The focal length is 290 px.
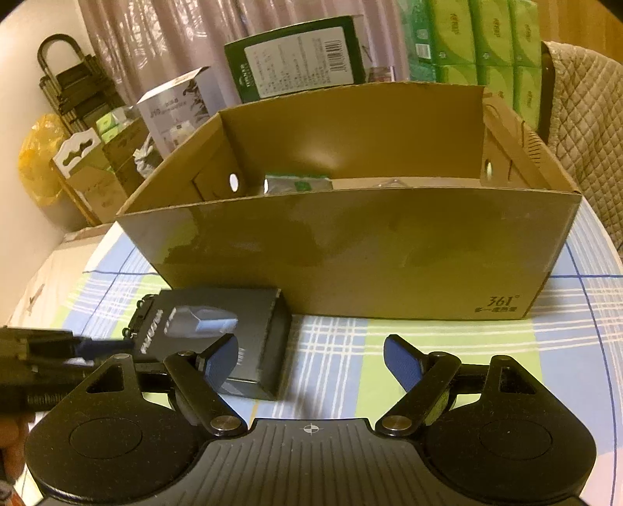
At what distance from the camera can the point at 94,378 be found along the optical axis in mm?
66

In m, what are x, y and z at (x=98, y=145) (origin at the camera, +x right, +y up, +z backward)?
(-1.050, 0.616, -1.061)

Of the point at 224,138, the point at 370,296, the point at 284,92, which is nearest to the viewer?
the point at 370,296

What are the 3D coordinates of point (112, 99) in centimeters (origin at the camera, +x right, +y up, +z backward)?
(-128.9, 110.6, -132.4)

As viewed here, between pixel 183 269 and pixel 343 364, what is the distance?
154mm

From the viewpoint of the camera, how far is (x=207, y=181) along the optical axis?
0.316 m

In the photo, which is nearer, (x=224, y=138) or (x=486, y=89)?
(x=486, y=89)

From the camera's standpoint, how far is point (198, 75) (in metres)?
0.415

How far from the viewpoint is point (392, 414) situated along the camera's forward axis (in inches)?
2.38

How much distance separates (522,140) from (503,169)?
0.062 metres

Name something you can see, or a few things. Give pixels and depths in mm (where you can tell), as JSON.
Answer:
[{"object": "green carton", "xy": [296, 58], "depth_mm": 339}, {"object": "cardboard box", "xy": [351, 249], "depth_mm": 172}, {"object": "white product box", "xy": [175, 109], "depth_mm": 438}, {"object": "green packet", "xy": [296, 183], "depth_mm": 329}, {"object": "shaver box", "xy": [218, 331]}]

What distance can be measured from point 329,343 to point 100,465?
203 mm

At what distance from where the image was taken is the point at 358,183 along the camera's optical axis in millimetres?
359

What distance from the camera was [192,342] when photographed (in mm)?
202

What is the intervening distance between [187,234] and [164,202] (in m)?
0.092

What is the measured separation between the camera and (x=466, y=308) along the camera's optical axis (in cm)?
19.6

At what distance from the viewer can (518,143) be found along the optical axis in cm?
17.3

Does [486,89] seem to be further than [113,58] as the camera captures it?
No
